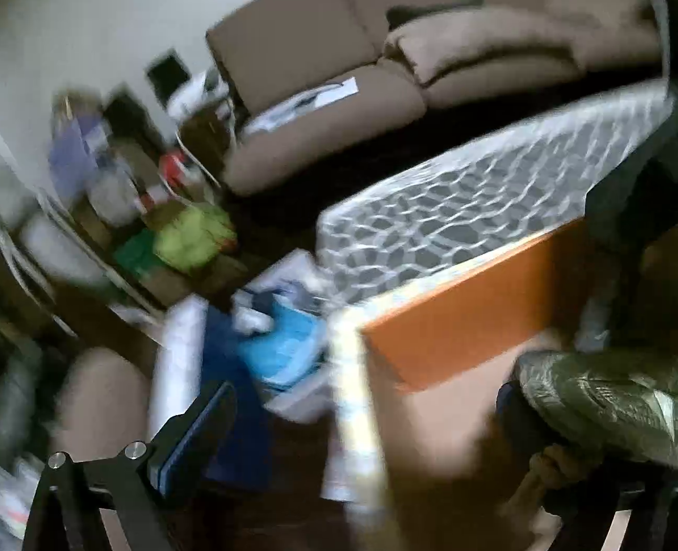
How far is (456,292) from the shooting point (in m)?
0.167

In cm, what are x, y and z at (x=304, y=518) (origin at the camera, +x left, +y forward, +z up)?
(8.2, 52.1, -49.2)

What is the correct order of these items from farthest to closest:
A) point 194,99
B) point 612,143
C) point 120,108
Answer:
point 120,108 → point 194,99 → point 612,143

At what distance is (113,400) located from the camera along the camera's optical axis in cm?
44.8

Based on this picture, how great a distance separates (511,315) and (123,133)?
1598 millimetres

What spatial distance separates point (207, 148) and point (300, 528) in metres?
0.988

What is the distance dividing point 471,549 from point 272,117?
3.615 feet

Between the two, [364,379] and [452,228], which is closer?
[364,379]

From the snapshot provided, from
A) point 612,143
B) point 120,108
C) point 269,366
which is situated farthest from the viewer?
point 120,108

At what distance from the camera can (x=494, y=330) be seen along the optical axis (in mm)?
193

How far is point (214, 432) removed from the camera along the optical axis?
0.089 meters

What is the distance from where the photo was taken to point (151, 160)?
127.6cm

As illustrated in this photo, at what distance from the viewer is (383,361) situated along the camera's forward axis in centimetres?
19.0

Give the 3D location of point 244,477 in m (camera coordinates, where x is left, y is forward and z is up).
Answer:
(0.193, 0.522, -0.387)

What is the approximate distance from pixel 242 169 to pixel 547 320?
0.842 m

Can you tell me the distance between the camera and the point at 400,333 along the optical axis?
0.587ft

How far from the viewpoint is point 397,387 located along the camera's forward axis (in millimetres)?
201

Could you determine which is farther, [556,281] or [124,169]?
[124,169]

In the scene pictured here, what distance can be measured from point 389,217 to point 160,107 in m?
1.454

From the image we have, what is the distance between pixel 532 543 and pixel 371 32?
4.893 ft

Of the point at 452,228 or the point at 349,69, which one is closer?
the point at 452,228

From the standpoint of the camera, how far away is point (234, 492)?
0.519 m

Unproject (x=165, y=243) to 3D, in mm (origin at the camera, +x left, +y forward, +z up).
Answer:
(590, 985, 113)
